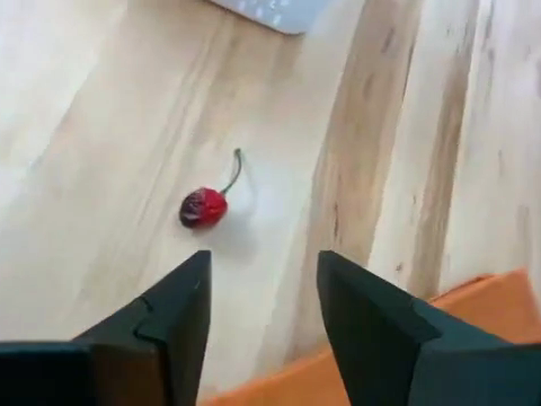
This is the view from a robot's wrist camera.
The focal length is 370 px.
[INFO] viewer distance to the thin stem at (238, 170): 19.1 cm.
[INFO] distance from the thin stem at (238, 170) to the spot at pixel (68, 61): 10.7 cm.
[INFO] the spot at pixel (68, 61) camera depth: 18.4 cm.
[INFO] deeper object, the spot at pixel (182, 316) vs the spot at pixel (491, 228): The spot at pixel (491, 228).
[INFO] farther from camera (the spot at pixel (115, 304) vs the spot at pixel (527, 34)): The spot at pixel (527, 34).
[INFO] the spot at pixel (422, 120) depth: 24.3 cm.
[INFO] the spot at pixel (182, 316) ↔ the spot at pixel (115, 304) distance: 11.1 cm.
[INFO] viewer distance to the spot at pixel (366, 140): 22.6 cm.
